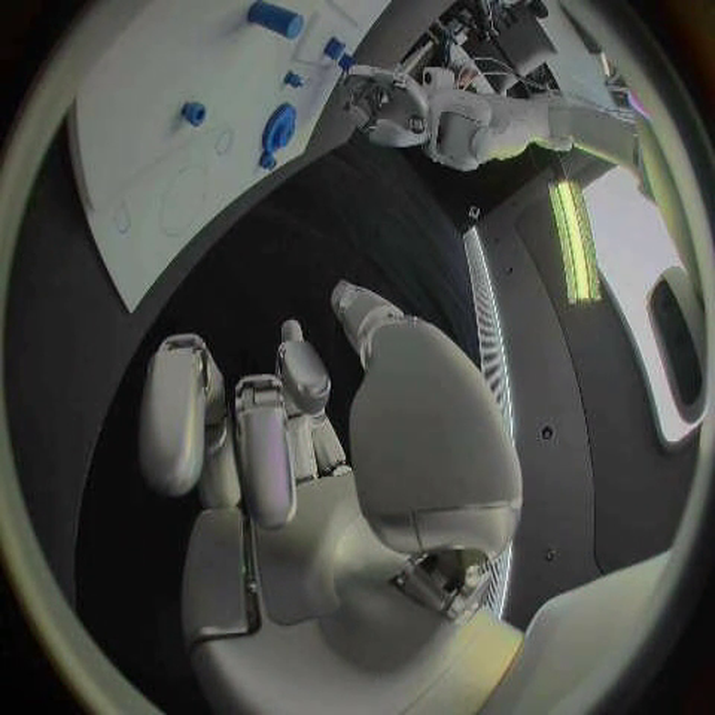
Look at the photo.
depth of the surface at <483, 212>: 2292mm
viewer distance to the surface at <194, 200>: 147mm
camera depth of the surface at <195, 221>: 172mm
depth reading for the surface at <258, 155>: 207mm
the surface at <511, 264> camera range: 1641mm
